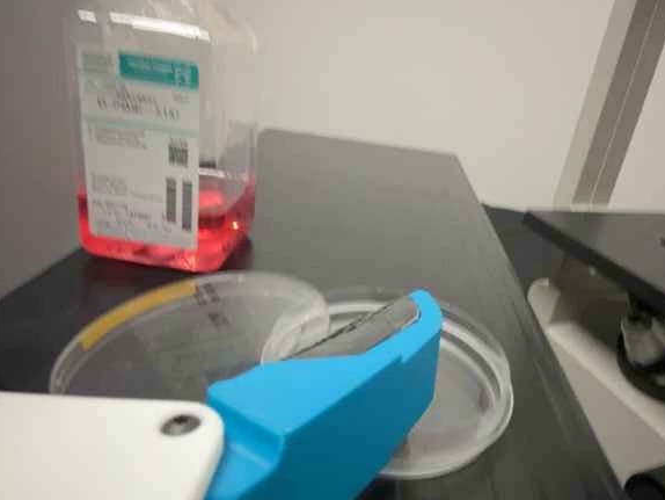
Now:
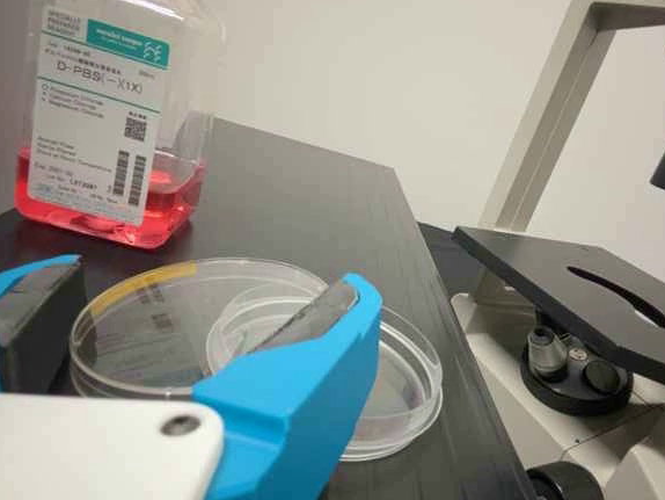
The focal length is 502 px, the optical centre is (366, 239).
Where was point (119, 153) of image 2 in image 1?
[167, 182]
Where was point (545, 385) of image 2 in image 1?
[646, 377]
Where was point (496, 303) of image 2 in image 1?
[582, 287]
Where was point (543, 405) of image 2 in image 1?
[647, 399]
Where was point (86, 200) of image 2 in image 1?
[143, 231]
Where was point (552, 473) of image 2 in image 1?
[663, 478]
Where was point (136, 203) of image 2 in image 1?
[189, 229]
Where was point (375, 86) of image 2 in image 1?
[430, 72]
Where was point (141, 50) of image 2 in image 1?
[172, 75]
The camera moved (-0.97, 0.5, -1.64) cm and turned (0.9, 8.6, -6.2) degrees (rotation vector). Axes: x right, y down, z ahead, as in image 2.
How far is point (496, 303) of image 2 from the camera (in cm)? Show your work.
Match in image 1: (582, 287)
Lens distortion: small
With the camera's turn undone = (582, 287) rotated by (-0.9, -8.6, 6.2) degrees = (492, 310)
Parallax in y = 310 - 303 = 7 px, too small to triangulate
Depth by eye ~ 42.8 cm
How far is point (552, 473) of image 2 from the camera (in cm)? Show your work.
Match in image 1: (663, 478)
Lens distortion: small
With the camera's turn undone = (663, 478) rotated by (-0.9, -8.6, 6.2) degrees = (545, 496)
Parallax in y = 496 - 473 = 23 px
Pixels from centre = 496 - 239 = 257 px
Depth = (focal length * move down - pixels from centre * move ahead) / parallax = (502 * 0.5 - 257 * (-1.64)) / 23 = (251 - (-421.48)) / 23 = 672.48 / 23 = 29.2 cm
